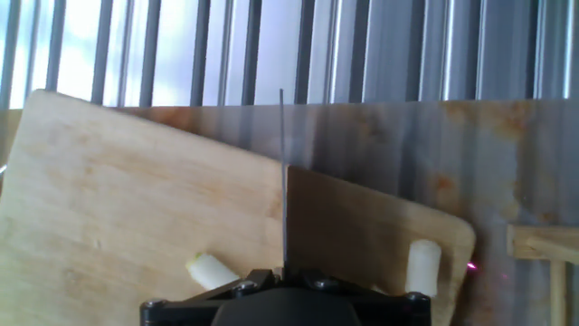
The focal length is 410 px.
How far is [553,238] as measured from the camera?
10.39 inches

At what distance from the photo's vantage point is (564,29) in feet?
0.935

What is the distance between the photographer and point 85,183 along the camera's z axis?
0.977ft

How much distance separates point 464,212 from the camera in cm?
28.5

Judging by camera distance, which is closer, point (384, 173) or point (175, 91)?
point (384, 173)

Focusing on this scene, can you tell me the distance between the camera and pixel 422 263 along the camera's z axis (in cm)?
25.6

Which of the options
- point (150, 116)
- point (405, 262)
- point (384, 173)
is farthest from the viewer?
point (150, 116)

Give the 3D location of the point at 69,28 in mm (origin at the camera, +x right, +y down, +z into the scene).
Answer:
(-178, -104, 327)

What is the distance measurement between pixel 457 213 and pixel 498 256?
0.129ft

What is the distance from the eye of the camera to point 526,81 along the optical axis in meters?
0.286

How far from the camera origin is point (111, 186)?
0.295 metres

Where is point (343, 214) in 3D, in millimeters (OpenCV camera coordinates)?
(35, 37, 278)

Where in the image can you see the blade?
(283, 181)

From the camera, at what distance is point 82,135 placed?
30.0 cm

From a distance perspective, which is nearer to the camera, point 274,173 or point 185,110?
point 274,173

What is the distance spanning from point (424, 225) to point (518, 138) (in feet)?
0.299

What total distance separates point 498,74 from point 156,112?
0.821 feet

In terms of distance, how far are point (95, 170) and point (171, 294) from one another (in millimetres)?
105
